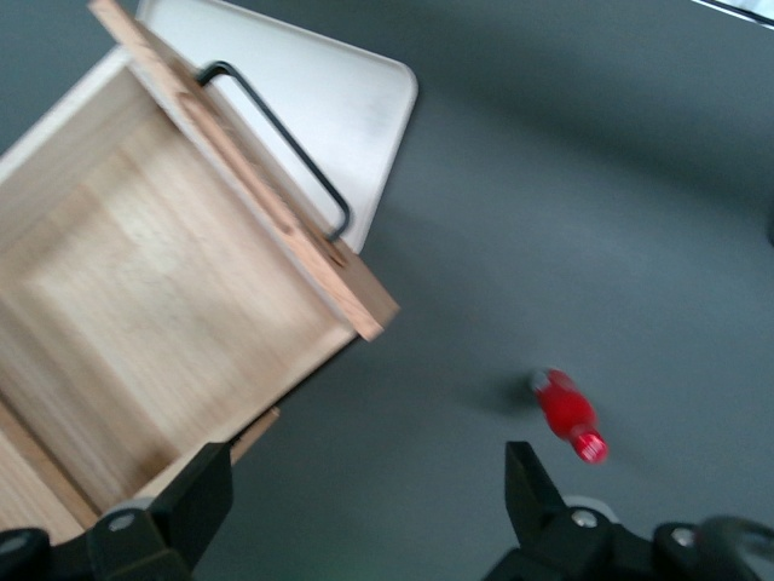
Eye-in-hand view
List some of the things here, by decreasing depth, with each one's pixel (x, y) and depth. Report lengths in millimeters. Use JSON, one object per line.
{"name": "white tray", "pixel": [348, 107], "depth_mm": 598}
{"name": "red bottle", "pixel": [569, 414], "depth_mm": 480}
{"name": "wooden drawer", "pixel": [163, 285], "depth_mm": 416}

